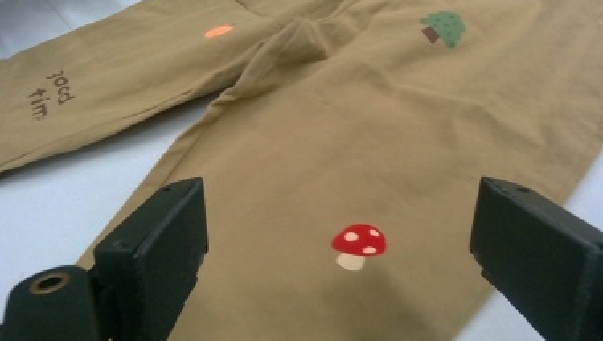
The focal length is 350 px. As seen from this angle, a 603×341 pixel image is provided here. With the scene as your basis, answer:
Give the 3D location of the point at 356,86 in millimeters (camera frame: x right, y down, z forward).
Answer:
(34, -52, 217)

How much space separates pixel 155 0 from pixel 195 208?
0.302 metres

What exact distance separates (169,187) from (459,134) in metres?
0.160

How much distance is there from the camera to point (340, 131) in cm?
19.8

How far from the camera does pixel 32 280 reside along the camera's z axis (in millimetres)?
61

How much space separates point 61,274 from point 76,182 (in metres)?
0.164

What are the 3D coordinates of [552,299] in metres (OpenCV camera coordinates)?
(0.051, 0.026, 0.069)

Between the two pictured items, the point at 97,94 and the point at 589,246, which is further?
the point at 97,94

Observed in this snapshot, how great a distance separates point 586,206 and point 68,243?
9.98 inches

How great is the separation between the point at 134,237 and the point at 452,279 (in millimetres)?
130

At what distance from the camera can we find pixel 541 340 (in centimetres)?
13.0

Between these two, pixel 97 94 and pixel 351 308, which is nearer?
pixel 351 308

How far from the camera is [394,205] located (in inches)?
6.71

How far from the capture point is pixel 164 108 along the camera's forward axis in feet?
0.705

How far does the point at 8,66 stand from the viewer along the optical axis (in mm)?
279

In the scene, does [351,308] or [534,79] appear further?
[534,79]

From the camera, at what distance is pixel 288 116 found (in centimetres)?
20.7

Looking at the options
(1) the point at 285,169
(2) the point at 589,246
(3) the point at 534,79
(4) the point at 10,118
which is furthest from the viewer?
(4) the point at 10,118

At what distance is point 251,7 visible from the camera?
28.2cm

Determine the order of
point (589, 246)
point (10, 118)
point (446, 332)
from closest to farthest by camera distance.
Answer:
1. point (589, 246)
2. point (446, 332)
3. point (10, 118)

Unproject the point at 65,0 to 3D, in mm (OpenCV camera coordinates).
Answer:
(-227, -163, 339)

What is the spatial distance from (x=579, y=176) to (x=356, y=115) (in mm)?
117

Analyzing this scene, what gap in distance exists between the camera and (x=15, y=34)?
309 mm
